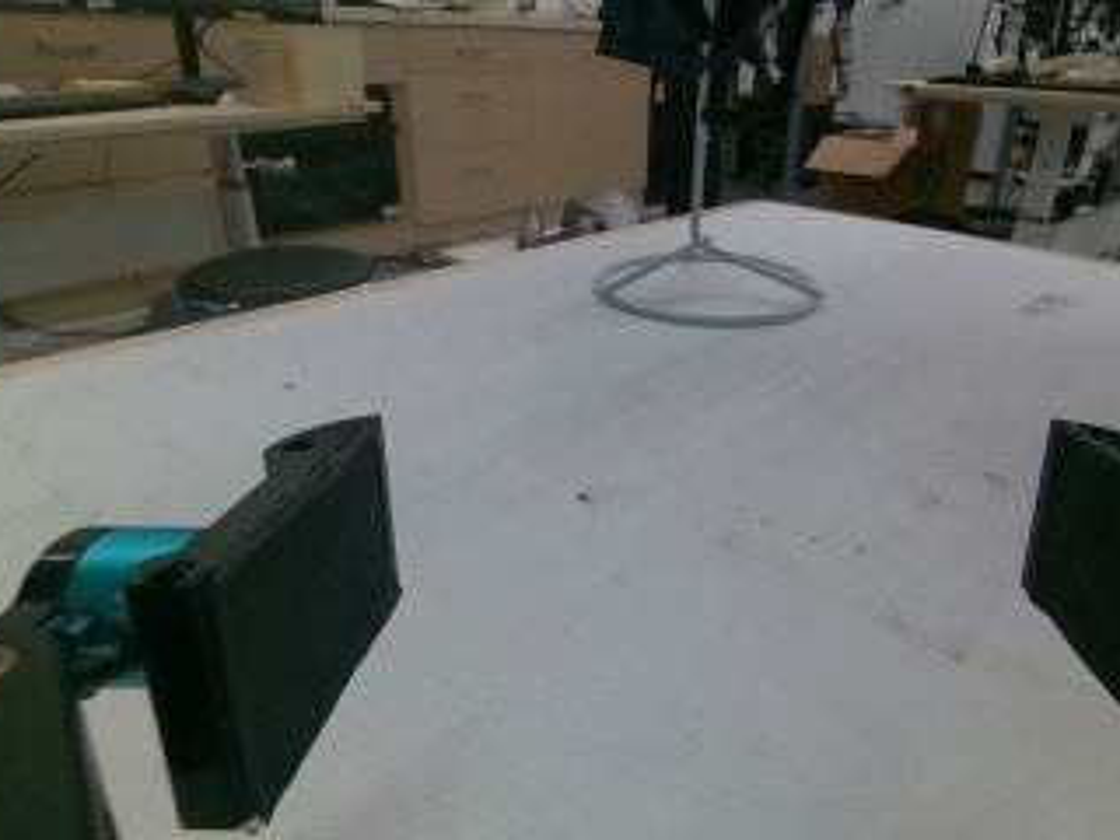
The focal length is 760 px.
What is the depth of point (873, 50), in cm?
366.6
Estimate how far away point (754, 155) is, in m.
3.533
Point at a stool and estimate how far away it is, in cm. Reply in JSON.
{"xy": [253, 278], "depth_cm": 118.9}
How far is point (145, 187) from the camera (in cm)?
211.9
